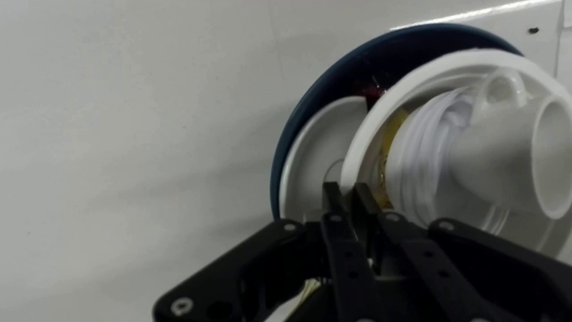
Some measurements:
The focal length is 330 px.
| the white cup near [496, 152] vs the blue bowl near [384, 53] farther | blue bowl |
